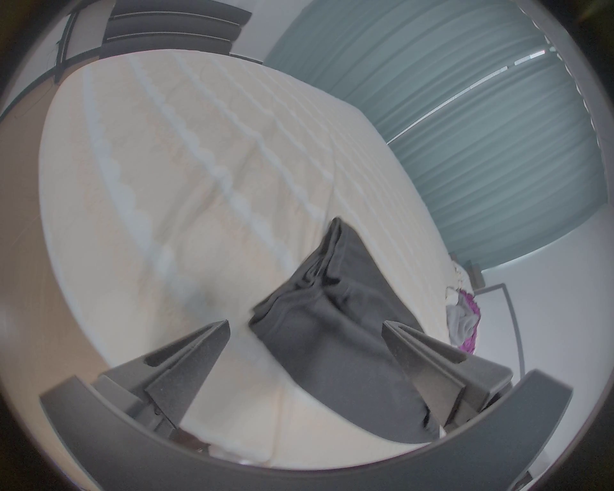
**I'd like the distance from the camera to point (296, 321). Roughly is fine. Tell me briefly.**
Roughly 0.13 m from the viewpoint.

**Find the depth of point (319, 164). Roughly is fine. Answer in a sentence.**
I'd say 0.25 m.

**what is distance of point (457, 261) to the camera
Roughly is fine. Answer in a sentence.**
I'd estimate 1.35 m.

**Let me know the depth of point (352, 236). Roughly is fine. Answer in a sentence.**
Its depth is about 0.21 m.

